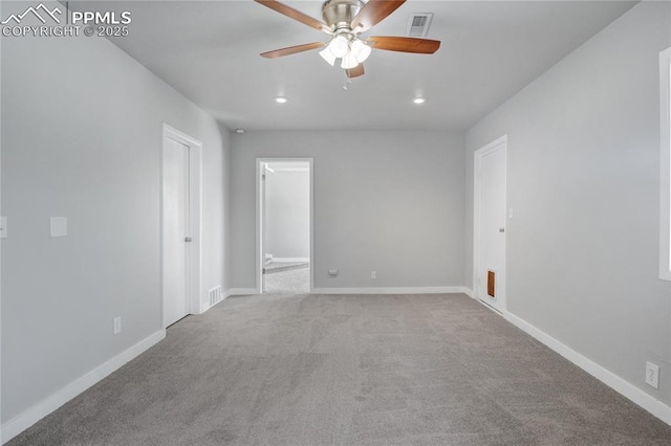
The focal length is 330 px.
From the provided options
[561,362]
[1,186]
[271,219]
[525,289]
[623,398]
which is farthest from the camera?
[271,219]

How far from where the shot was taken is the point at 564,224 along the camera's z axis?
9.33ft

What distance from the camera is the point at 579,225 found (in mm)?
2666

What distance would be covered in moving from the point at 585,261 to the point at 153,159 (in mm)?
3808

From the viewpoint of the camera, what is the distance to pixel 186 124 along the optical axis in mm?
3758

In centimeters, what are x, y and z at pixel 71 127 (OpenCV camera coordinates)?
(-174, -63, 219)

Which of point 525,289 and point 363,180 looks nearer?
point 525,289

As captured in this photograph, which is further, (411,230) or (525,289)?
(411,230)

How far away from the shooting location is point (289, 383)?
2.39 m

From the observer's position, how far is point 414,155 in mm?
5188

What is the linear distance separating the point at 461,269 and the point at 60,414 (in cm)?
488

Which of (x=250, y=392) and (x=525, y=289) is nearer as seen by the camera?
(x=250, y=392)

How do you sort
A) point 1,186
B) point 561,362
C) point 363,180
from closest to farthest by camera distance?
1. point 1,186
2. point 561,362
3. point 363,180

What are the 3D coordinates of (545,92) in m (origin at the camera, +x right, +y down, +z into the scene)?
(1.96, -1.22, 3.11)

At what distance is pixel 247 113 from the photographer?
429 cm

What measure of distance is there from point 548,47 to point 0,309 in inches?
157

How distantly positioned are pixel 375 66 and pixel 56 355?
318 cm

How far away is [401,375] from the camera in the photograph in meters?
2.51

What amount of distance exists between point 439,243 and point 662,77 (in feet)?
11.3

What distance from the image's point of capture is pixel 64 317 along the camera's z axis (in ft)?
6.98

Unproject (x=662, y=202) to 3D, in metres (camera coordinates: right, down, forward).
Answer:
(1.94, -0.12, 1.97)

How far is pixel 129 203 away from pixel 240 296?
8.46 feet

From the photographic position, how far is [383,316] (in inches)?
157
